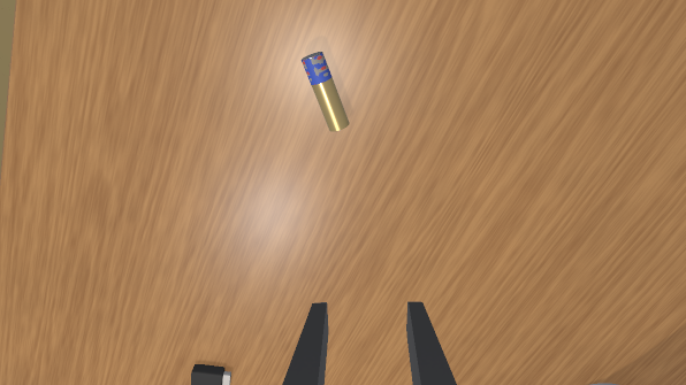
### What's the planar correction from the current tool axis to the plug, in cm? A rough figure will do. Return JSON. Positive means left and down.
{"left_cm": 14, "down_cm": 26}

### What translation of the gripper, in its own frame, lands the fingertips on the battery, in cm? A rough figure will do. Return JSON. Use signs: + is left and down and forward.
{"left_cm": 2, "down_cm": 0, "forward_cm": 19}

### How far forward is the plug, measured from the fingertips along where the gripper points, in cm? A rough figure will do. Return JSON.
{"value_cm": 20}

